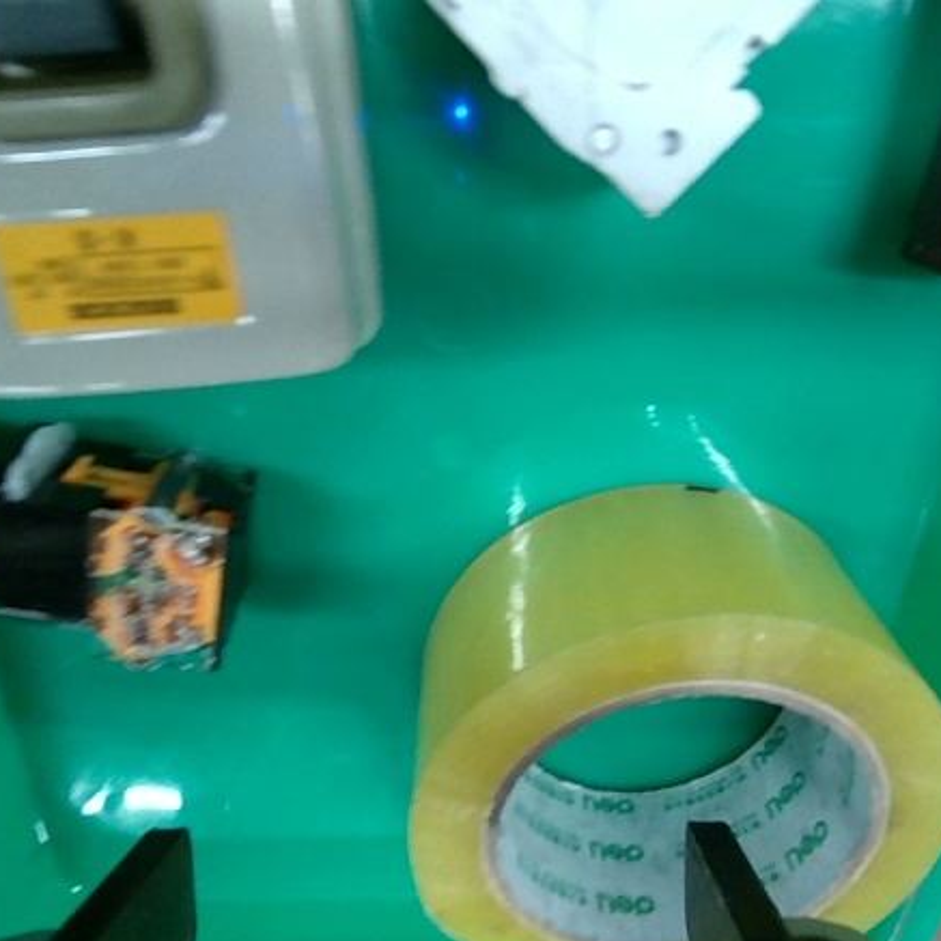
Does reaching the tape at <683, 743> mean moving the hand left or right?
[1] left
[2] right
2
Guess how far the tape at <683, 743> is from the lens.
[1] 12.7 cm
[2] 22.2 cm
2
